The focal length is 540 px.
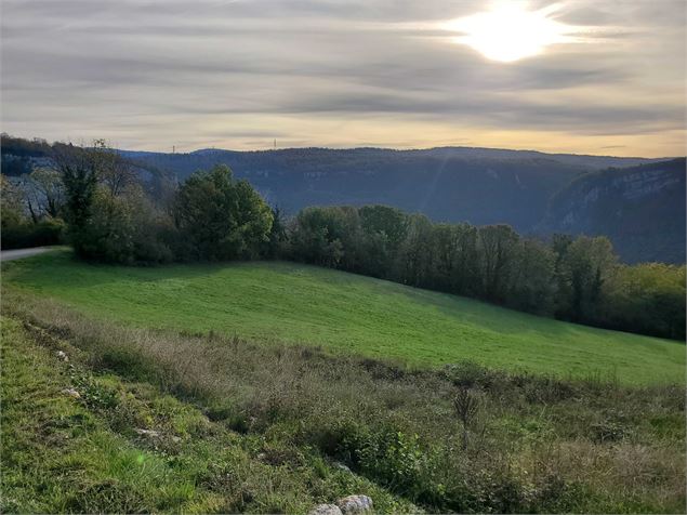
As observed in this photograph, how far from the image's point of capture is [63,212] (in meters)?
38.1

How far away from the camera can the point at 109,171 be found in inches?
1810

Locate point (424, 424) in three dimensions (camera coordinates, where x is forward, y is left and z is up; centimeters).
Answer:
(921, -137, -283)

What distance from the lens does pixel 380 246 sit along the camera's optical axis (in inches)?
2205

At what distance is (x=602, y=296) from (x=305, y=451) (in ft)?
176

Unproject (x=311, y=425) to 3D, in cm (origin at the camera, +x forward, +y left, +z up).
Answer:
(835, 50, -258)

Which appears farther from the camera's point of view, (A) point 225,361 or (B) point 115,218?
(B) point 115,218

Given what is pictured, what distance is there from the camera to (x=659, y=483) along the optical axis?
25.2 ft

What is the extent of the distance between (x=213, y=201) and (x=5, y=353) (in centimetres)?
3633

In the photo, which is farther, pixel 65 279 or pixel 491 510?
pixel 65 279

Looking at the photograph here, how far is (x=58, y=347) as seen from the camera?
11219 mm

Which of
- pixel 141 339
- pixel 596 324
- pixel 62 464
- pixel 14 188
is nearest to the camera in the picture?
pixel 62 464

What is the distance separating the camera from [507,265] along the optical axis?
54.1 meters

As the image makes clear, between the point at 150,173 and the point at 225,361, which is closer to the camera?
the point at 225,361

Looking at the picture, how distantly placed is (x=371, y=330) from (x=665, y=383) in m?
14.9

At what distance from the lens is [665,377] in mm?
27922

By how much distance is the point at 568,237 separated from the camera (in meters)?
57.9

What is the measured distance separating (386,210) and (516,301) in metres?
16.7

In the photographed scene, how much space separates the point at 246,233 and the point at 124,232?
11760mm

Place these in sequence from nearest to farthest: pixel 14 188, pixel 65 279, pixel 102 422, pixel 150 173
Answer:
1. pixel 102 422
2. pixel 65 279
3. pixel 14 188
4. pixel 150 173

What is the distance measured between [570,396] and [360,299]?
24.9 metres

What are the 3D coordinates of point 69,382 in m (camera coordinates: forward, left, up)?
(8.98, 4.51, -2.06)

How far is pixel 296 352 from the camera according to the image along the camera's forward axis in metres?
18.7
